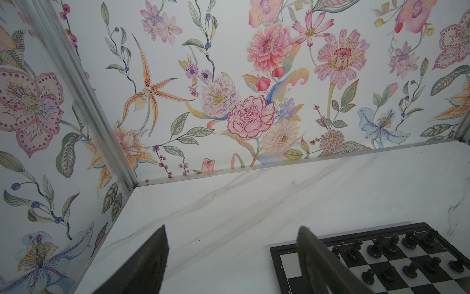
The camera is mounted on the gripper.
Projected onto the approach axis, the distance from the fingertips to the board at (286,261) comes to 12 cm.
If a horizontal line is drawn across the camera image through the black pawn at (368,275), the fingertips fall above it.
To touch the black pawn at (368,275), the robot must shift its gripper 21 cm to the right, 20 cm down and 8 cm forward.
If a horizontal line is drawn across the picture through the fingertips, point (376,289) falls below it.
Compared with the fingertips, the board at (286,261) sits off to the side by 10 cm to the right.
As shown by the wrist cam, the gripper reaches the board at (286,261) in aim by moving down.
